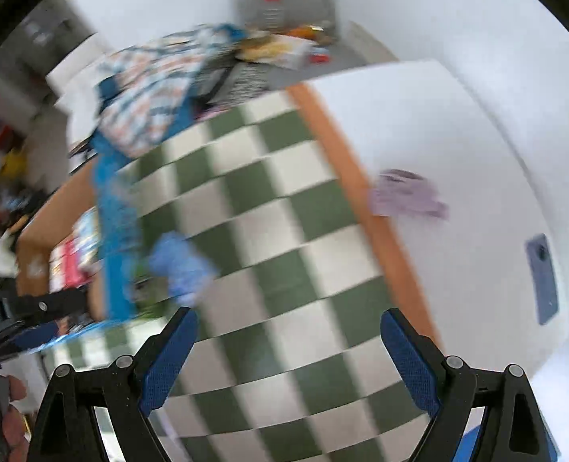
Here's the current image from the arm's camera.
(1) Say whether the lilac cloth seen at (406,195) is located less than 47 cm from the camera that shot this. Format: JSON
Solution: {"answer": true}
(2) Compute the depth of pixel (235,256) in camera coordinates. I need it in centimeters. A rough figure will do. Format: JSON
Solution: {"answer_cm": 34}
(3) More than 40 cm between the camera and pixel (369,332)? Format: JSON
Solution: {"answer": false}
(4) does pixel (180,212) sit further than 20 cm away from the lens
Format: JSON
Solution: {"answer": true}
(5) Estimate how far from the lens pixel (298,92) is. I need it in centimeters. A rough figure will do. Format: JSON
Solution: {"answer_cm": 41}
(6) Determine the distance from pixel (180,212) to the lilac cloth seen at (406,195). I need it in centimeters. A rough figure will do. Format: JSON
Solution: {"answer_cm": 34}
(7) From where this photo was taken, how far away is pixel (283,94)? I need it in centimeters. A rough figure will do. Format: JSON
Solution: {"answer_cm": 41}
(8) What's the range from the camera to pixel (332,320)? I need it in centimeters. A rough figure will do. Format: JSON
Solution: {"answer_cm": 30}
